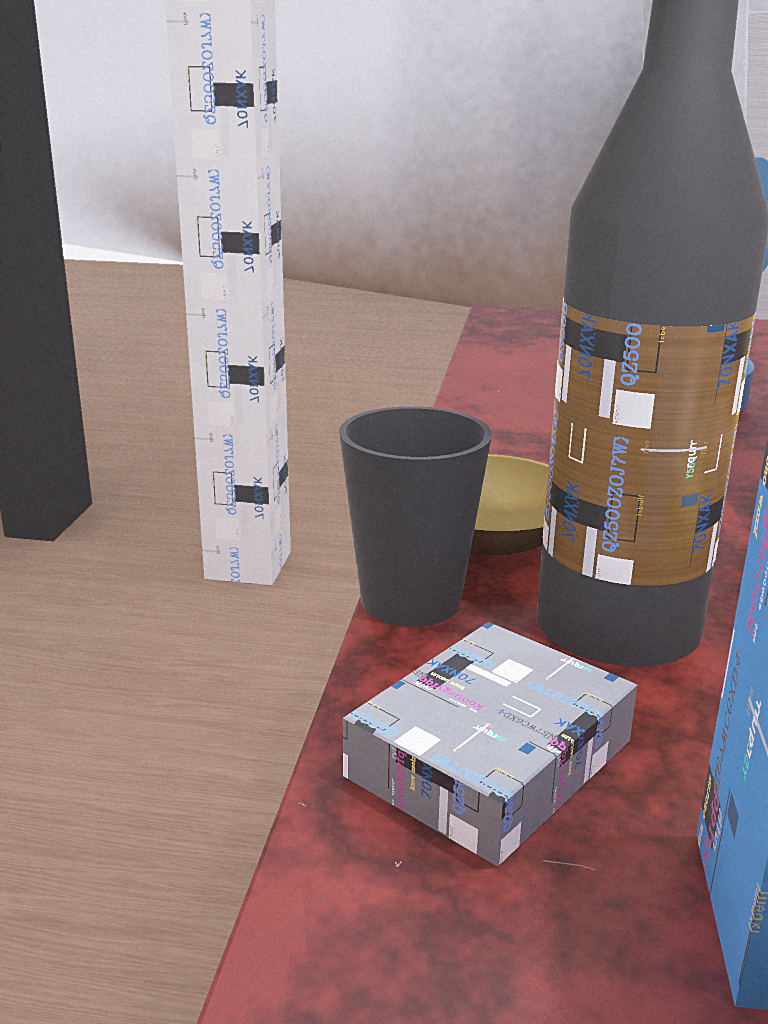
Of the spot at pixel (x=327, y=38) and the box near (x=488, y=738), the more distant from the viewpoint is the spot at pixel (x=327, y=38).
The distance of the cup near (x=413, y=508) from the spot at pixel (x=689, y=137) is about 18 centimeters.
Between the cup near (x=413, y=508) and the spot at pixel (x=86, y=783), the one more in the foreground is the cup near (x=413, y=508).
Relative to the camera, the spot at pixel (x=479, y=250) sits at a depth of 411 centimeters.
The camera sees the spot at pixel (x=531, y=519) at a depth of 57 centimeters.
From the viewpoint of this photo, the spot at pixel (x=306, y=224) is 451 centimeters away.
